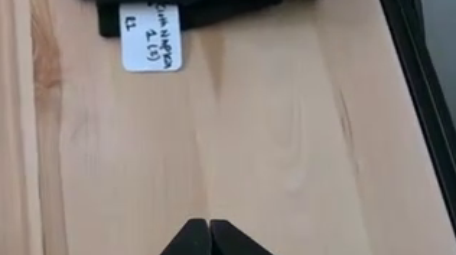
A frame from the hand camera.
What's the distance from my viewpoint to the white tag @ <149, 20>? I need it in cm.

27.9 centimetres

The white tag @ <149, 20> width? I need it in cm.

3.5 centimetres

